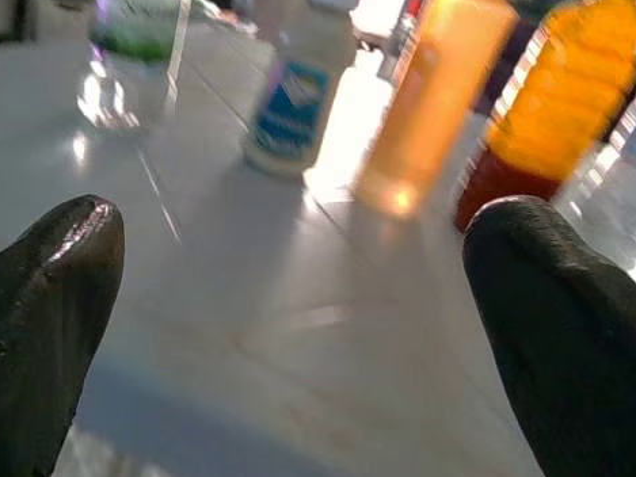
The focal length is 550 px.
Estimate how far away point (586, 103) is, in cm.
34.0
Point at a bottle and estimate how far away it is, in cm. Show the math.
Location: (577, 69)
Edges: (516, 70), (609, 120)
Size in pixels = sqrt((609 - 516)^2 + (120 - 70)^2) = 106 px
Physical size ≈ 6.4 cm
Depth = focal length * physical size / size in pixels = 550 * 6.4 / 106 = 33.2 cm
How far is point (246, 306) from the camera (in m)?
0.238
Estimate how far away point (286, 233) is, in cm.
31.2
